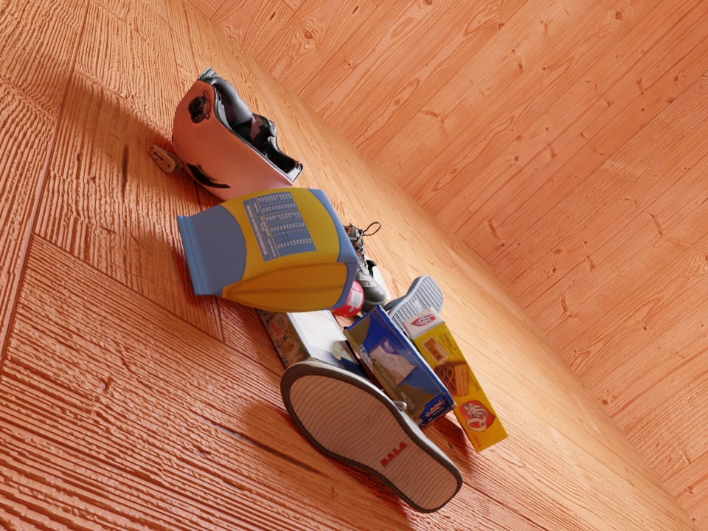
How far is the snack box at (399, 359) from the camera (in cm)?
100.6
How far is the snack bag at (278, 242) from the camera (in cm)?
88.1
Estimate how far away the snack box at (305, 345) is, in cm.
93.8
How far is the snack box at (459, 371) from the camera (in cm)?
114.9
